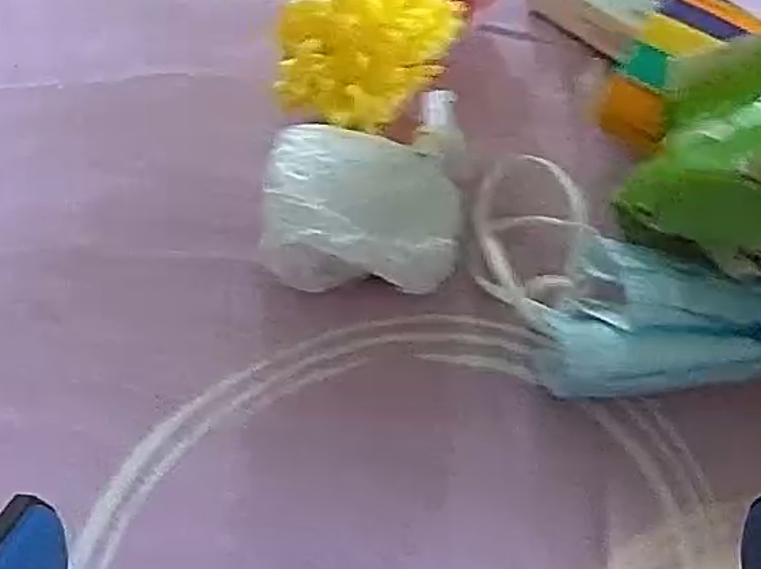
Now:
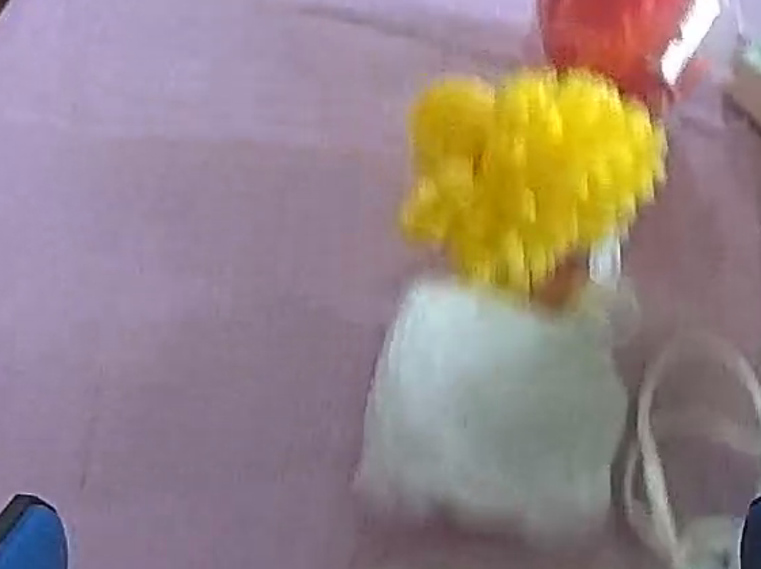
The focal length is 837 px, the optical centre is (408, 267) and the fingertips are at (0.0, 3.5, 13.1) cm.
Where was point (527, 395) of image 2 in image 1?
[380, 185]
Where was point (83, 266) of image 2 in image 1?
[24, 172]
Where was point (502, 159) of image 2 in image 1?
[341, 35]
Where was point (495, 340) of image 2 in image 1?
[351, 151]
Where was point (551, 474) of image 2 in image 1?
[407, 237]
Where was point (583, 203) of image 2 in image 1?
[403, 55]
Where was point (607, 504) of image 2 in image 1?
[457, 261]
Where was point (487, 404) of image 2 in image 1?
[349, 190]
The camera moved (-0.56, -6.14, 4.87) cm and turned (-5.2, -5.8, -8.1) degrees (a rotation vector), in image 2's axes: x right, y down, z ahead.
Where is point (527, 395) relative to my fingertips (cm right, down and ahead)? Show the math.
In image 1: (380, 185)
Lens distortion: small
With the camera's turn undone = (380, 185) rotated by (5.2, 5.8, 8.1) degrees = (482, 110)
Shift in y = 110 - 395 = -285 px
Pixels from centre = 110 - 267 = -157 px
Depth = (focal length * move down - pixels from centre * move ahead) / shift = (837 * (-6.14) - (-157) * 4.87) / (-285) = (-5139.18 - (-764.59)) / (-285) = -4374.59 / (-285) = 15.3 cm
Right of the camera = (x - centre x) * depth / focal length = (527 - 408) * 15.3 / 837 = 2.2 cm
Down from the camera = (y - centre y) * depth / focal length = (395 - 267) * 15.3 / 837 = 2.3 cm
Offset = (right, down, depth) - fingertips = (2.2, 2.3, 15.3) - (0.0, 3.5, 13.1) = (2.2, -1.2, 2.2) cm
Between the fingers? no
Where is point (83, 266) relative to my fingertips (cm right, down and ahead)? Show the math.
In image 1: (24, 172)
Lens distortion: noticeable, but triangulation still works here
With the camera's turn undone = (24, 172) rotated by (5.2, 5.8, 8.1) degrees = (138, 53)
Shift in y = 53 - 266 = -213 px
Pixels from centre = 53 - 267 = -214 px
Depth = (focal length * move down - pixels from centre * move ahead) / shift = (837 * (-6.14) - (-214) * 4.87) / (-213) = (-5139.18 - (-1042.18)) / (-213) = -4097 / (-213) = 19.2 cm
Right of the camera: about -7.9 cm
Down from the camera: about 0.0 cm
Offset = (right, down, depth) - fingertips = (-7.9, 0.0, 19.2) - (0.0, 3.5, 13.1) = (-7.9, -3.5, 6.1) cm
Between the fingers? no
